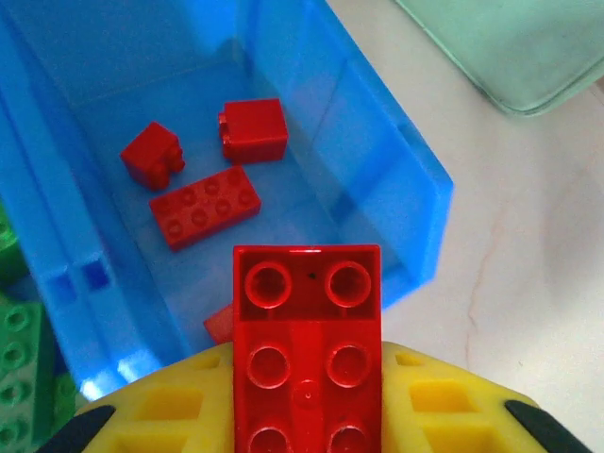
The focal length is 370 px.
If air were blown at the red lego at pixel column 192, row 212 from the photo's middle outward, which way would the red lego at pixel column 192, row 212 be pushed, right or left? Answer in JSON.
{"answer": "left"}
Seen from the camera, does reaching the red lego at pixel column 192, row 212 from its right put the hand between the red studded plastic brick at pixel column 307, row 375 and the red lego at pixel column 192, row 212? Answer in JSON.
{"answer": "yes"}
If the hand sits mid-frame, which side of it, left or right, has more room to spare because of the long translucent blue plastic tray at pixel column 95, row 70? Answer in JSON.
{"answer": "right"}
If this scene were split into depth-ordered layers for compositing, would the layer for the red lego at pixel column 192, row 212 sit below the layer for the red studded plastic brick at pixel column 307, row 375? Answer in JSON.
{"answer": "yes"}
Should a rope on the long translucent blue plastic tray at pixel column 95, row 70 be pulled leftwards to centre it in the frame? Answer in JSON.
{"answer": "no"}
